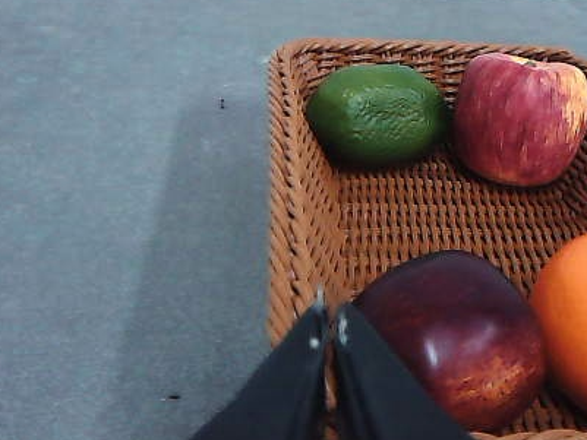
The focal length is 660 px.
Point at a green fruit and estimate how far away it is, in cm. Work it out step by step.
Position in the image: (374, 114)
Endpoints: (377, 65), (377, 165)
Span in the image = 165 - 65 = 100 px
Physical span ~ 5.6 cm
Depth = focal length * physical span / span in the image = 660 * 5.6 / 100 = 37.0 cm
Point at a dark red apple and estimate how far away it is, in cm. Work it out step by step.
Position in the image: (445, 309)
Endpoints: (407, 262), (526, 406)
Span in the image = sqrt((526 - 407)**2 + (406 - 262)**2) = 187 px
Physical span ~ 5.8 cm
Depth = focal length * physical span / span in the image = 660 * 5.8 / 187 = 20.5 cm
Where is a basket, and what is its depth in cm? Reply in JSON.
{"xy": [344, 224], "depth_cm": 33.9}
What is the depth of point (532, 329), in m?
0.214
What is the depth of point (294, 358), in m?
0.103
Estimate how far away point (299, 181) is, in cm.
27.0
